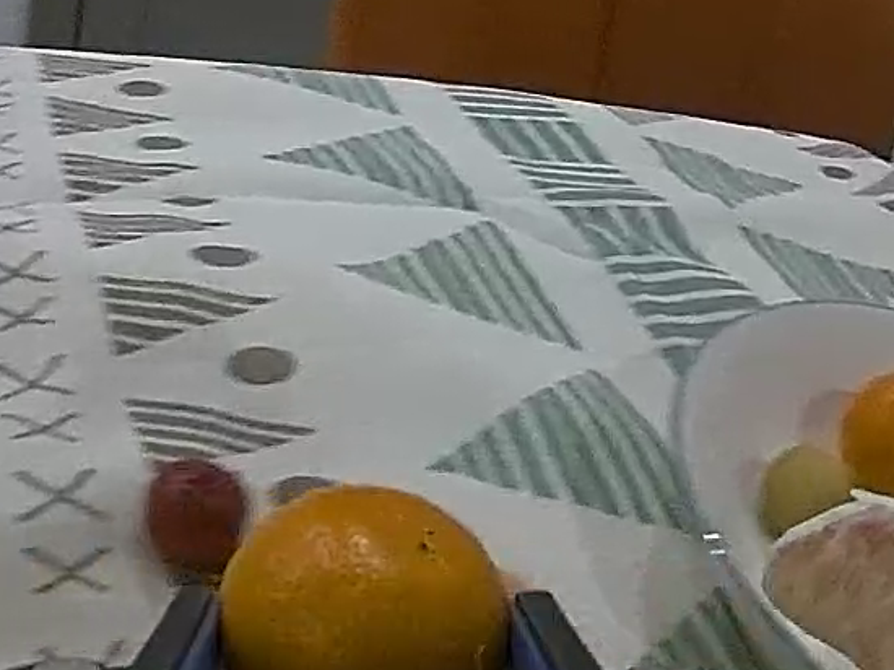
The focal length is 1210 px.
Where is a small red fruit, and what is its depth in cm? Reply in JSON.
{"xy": [199, 506], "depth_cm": 26.2}
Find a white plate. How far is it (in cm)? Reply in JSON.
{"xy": [776, 381], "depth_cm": 33.7}
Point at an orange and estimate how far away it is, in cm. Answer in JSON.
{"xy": [361, 609], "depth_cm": 13.2}
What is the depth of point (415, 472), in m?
0.310
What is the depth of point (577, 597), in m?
0.285
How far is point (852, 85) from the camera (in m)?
0.837
